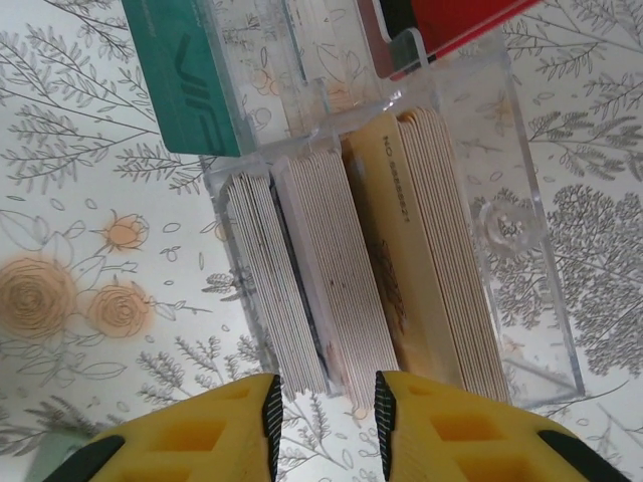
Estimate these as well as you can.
Which of the two, the spot at column 425, row 307 or the spot at column 134, row 159, is further from the camera?
=> Farther: the spot at column 134, row 159
From where the camera is, is the spot at column 273, row 423 the more distant one compared to the spot at column 233, row 317? Reply YES or NO.
=> NO
Guess how far the spot at column 125, row 265 is from the lens.
=> 192 millimeters, roughly.
How far are the spot at column 121, row 171 and the spot at column 134, row 245 from each other?
=> approx 37 millimeters
Report the depth value at the spot at column 121, row 171.
=> I'd estimate 190 millimeters.
In this picture, how far from the camera is the spot at column 134, row 245?
=> Depth: 192 millimeters.
How far is the spot at column 233, row 317 located from the spot at column 425, row 307?
=> About 115 millimeters apart.
